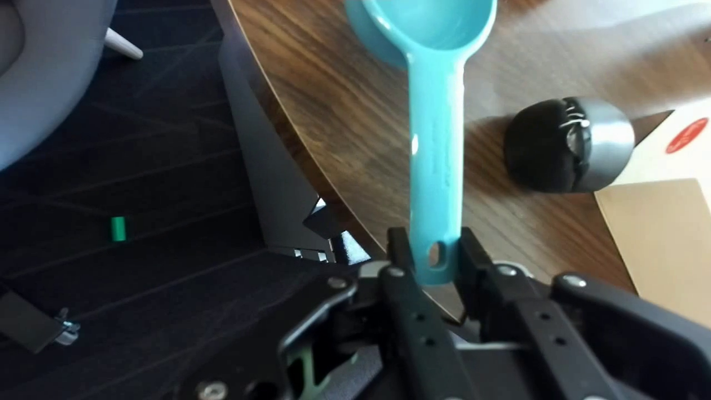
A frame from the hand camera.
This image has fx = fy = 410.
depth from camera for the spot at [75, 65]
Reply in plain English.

Depth: 65.3 centimetres.

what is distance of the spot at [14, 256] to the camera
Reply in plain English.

That's 96.6 centimetres.

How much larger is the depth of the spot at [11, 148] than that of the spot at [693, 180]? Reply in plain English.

39.6 centimetres.

